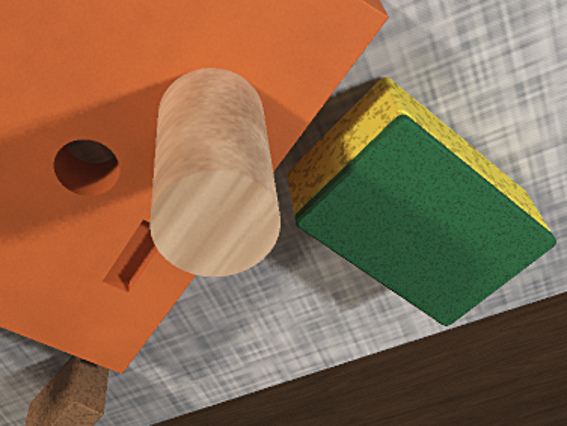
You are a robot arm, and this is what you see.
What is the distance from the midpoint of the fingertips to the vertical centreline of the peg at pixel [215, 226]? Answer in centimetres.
4 cm
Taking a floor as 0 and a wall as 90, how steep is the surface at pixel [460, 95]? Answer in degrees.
0°
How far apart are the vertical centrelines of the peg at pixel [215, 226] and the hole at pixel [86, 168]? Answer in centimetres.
5 cm
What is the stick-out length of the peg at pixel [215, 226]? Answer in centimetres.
7 cm
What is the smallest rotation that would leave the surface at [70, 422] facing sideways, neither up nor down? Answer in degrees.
89°
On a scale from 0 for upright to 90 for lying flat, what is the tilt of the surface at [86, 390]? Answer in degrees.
0°
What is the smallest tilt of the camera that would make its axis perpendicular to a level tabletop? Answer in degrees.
35°
